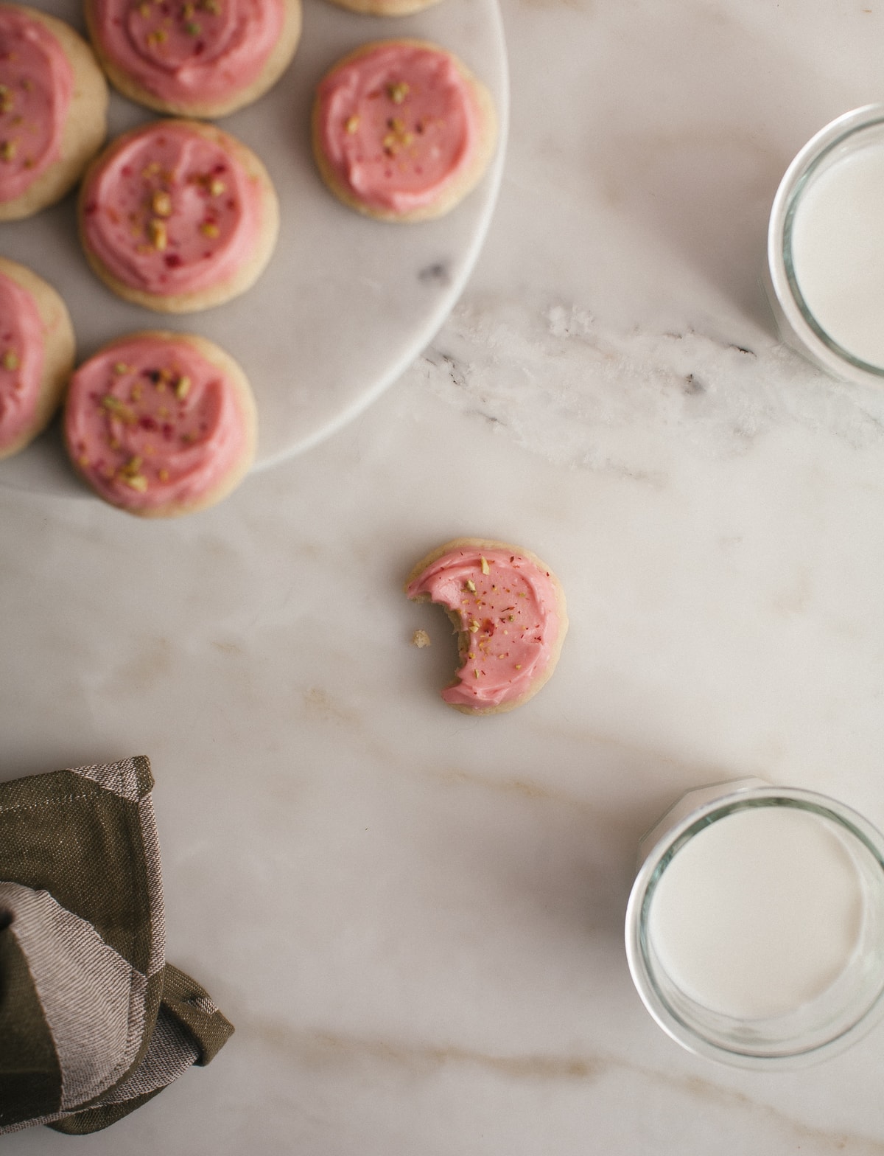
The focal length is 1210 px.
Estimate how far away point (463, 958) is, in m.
0.43
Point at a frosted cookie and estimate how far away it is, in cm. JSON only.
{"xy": [178, 215], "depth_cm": 32.4}
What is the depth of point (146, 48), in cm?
31.8
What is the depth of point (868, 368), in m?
0.38
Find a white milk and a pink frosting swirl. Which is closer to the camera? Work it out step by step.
White milk: at (757, 911), depth ≈ 40.5 cm
Pink frosting swirl: at (152, 422), depth ≈ 33.2 cm
Comparison: 33.2 < 40.5
Closer to the camera: pink frosting swirl
